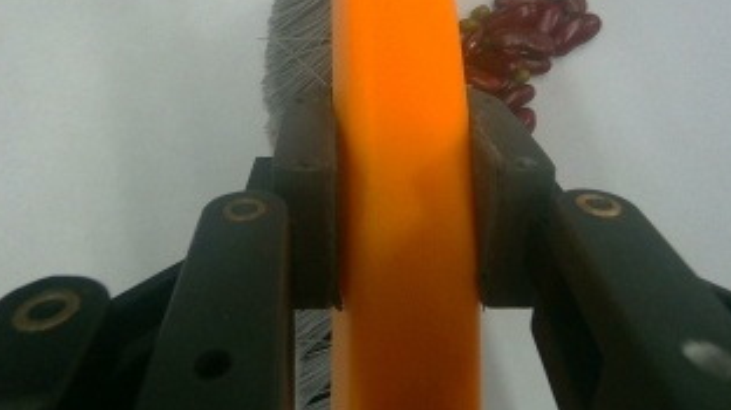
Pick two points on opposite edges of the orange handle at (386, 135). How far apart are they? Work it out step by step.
Real span: about 2.1 cm
Edges: (340, 135), (467, 135)
Span in the image = 467 - 340 = 127 px
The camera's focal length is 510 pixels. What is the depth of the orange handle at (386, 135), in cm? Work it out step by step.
Depth = focal length * real span / span in the image = 510 * 2.1 / 127 = 8.4 cm
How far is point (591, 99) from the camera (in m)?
0.146
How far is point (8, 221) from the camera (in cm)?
15.4
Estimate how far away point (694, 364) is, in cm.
4.7
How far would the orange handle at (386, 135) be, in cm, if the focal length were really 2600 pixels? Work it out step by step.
Depth = focal length * real span / span in the image = 2600 * 2.1 / 127 = 43.0 cm
